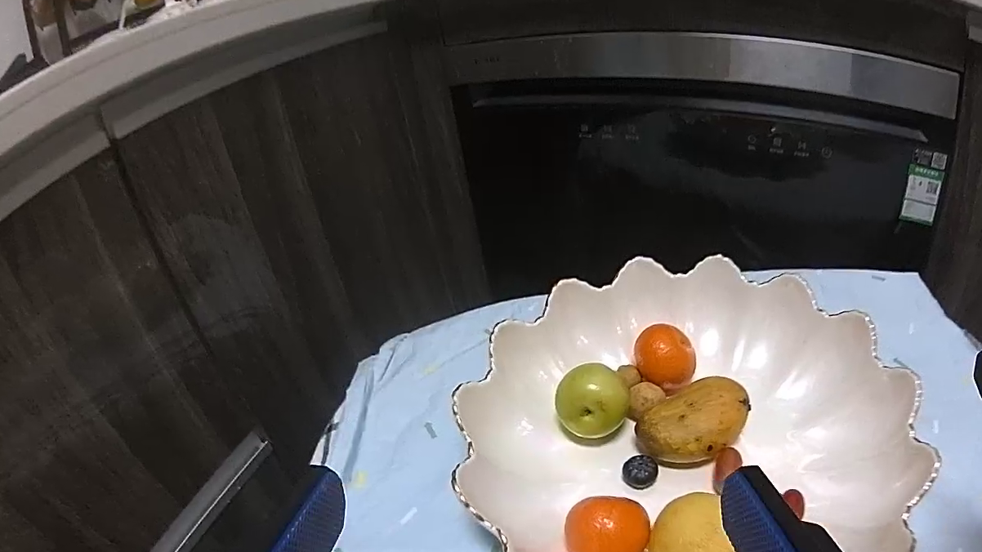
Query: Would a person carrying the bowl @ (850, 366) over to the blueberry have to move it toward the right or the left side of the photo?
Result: left
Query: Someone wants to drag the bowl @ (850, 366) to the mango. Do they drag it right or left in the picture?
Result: left
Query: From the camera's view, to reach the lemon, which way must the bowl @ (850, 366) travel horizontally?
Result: left
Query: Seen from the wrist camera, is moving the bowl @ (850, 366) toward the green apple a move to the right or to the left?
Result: left
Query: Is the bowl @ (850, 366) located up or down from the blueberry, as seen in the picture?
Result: up
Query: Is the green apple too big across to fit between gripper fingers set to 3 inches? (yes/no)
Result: no
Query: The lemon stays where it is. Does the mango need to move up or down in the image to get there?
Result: down
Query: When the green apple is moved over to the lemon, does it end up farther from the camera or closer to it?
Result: closer
